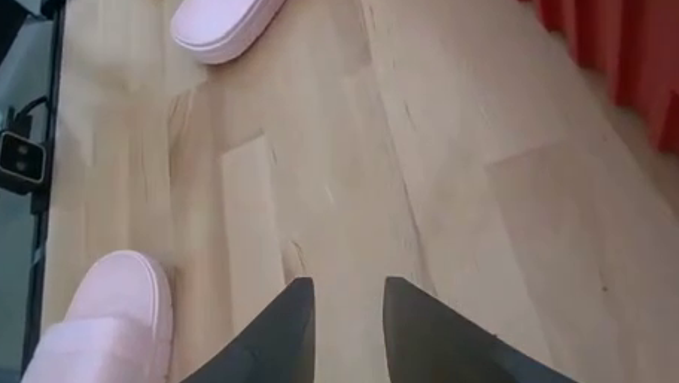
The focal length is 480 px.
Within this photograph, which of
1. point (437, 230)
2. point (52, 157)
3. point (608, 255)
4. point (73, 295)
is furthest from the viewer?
point (52, 157)

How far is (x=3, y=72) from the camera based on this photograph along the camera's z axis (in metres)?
2.327

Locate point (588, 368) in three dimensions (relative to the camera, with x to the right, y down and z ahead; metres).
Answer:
(0.118, 0.084, 0.232)

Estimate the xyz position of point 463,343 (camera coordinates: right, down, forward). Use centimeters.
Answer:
(1.9, 2.3, 7.4)

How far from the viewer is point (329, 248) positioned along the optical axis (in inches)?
12.17

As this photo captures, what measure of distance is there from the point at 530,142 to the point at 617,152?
4.3 cm

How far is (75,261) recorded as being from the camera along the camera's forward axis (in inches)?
15.86

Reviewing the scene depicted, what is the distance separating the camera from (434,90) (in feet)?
1.047

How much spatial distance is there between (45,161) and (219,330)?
0.914 ft

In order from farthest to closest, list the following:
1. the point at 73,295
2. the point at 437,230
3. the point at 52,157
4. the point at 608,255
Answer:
1. the point at 52,157
2. the point at 73,295
3. the point at 437,230
4. the point at 608,255

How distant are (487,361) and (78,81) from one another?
1.776 feet

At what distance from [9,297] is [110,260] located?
179.4 centimetres

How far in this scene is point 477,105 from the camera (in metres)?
0.303

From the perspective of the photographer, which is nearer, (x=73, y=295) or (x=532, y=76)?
(x=532, y=76)

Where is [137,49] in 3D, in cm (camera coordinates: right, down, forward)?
(-20.1, -14.0, 47.0)

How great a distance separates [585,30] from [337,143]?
0.157 meters

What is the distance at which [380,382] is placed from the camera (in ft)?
0.876

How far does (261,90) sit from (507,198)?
0.206 meters

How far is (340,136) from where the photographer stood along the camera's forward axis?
0.336 metres

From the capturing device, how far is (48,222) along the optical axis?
0.437 metres

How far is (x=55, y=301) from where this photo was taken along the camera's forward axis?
396 mm

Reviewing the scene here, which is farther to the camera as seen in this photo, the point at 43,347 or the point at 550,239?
the point at 43,347

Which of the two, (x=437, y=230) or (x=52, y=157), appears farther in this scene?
(x=52, y=157)
